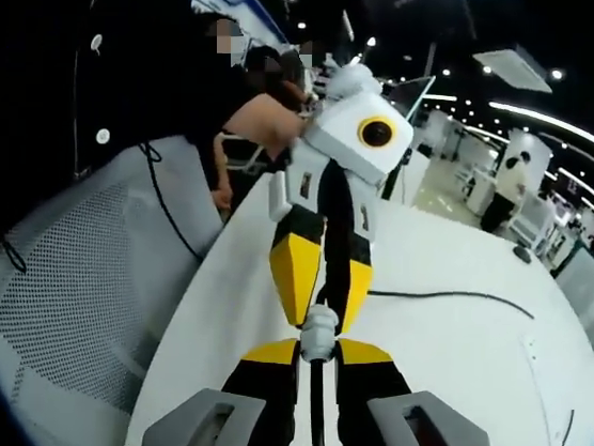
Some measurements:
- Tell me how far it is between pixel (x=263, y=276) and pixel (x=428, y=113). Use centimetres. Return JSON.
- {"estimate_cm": 593.4}
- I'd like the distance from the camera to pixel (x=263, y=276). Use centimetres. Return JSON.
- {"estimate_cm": 29.7}
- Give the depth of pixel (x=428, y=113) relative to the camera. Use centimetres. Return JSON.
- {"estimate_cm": 441.2}
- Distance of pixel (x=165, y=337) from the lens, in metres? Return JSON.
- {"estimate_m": 0.187}
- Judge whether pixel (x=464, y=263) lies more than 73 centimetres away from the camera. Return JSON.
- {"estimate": false}
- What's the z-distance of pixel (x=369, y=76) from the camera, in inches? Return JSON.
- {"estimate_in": 6.1}
